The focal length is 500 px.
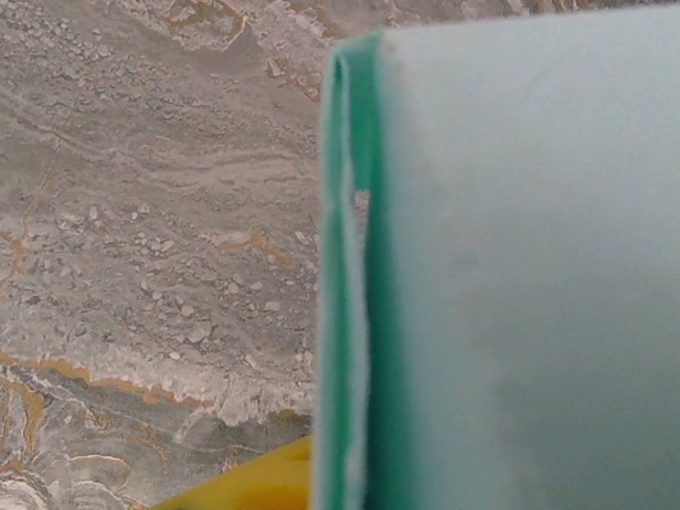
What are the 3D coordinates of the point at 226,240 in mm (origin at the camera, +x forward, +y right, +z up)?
(152, -34, 4)

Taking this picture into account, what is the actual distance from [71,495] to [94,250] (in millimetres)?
69

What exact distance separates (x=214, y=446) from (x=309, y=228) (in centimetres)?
7.1

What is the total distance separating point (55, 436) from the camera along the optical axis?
0.462ft

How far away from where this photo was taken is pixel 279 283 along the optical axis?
0.153m

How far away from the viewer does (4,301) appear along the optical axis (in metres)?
0.141

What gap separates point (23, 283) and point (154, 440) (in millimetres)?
57

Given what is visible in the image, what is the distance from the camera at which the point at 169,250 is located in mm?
149

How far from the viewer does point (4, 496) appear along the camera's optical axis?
138 mm

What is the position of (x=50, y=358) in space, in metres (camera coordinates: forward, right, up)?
(0.142, -0.081, -0.029)

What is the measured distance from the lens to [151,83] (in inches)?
5.96

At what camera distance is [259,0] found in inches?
6.22

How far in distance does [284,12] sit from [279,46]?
11mm

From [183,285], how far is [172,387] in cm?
3.0

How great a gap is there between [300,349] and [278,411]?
0.020m

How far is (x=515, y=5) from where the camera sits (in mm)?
172

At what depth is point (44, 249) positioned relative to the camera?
0.472 ft

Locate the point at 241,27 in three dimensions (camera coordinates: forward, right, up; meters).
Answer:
(0.157, -0.030, 0.070)
